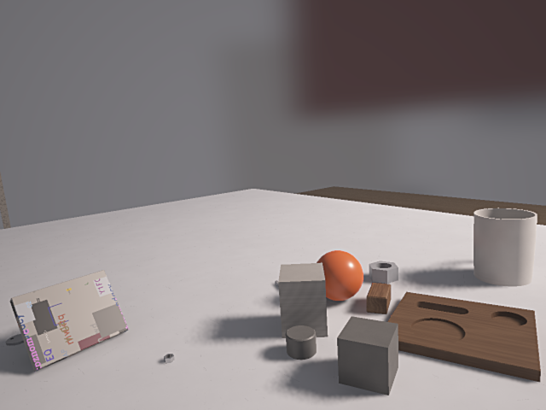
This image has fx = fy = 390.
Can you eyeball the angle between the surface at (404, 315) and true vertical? 90 deg.
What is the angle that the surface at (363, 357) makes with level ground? 90 deg.
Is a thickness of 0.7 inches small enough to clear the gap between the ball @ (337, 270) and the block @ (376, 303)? No.
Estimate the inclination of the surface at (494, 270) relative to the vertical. 2 deg.
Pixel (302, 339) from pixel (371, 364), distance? 3.1 inches.
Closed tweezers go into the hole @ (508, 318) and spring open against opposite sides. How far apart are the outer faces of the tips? 1.4 inches.
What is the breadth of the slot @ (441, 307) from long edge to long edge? 0.7 inches.
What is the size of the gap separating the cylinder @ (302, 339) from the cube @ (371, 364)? 1.4 inches.
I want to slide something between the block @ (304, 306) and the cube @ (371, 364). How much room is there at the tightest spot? 1.8 inches.
